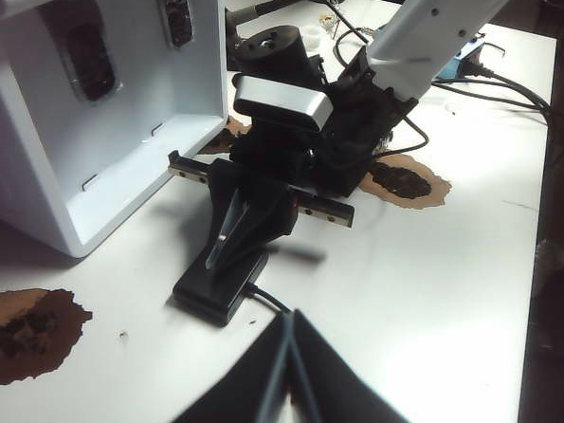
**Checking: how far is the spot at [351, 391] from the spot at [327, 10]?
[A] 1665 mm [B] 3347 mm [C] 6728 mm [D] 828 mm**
D

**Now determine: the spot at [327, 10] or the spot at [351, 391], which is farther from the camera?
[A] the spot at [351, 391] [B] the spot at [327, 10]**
B

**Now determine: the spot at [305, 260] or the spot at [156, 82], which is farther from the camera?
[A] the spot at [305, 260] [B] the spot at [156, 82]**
B

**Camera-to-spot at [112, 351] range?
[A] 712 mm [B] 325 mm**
B

